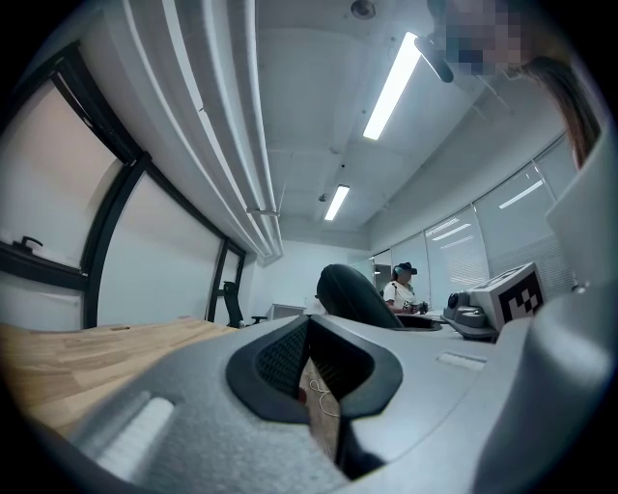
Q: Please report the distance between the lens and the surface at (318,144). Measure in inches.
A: 83.3in from the camera.
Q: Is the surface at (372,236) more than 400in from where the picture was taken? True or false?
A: false
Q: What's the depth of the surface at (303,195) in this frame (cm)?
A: The camera is 353.5cm from the surface at (303,195).
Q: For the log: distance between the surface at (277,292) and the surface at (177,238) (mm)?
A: About 3048mm.
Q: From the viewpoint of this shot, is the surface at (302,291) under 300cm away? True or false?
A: false
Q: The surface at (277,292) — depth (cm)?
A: 386.6cm or so.
